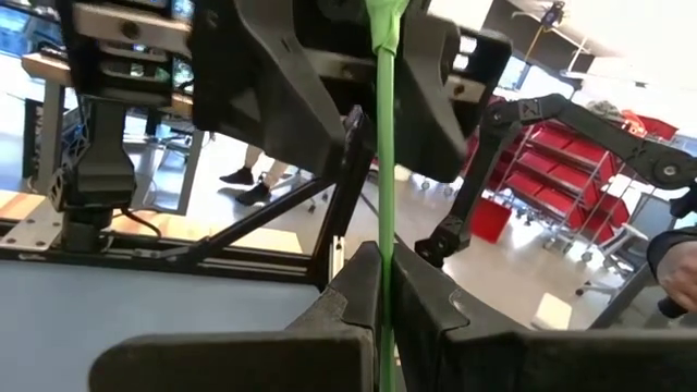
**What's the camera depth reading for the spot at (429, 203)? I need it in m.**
4.534 m

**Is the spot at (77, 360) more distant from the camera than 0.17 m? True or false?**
true

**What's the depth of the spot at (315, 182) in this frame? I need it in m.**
0.566 m

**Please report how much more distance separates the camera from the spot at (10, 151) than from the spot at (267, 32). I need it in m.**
2.137 m

